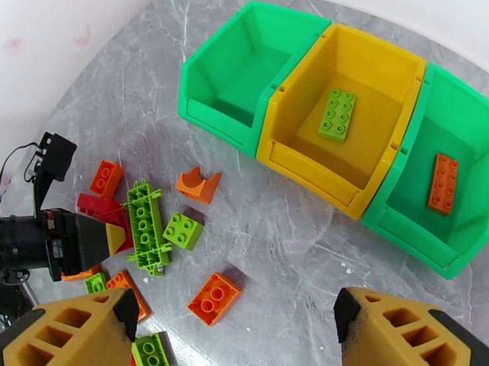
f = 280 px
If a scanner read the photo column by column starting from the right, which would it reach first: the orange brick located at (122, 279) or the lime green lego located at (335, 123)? the lime green lego
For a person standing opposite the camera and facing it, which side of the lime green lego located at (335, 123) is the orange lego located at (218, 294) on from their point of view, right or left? right
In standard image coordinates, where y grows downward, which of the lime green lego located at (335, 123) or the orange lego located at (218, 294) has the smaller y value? the lime green lego
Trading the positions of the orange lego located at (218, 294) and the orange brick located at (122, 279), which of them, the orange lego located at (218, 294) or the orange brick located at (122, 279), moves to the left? the orange lego
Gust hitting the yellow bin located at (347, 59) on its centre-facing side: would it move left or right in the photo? right
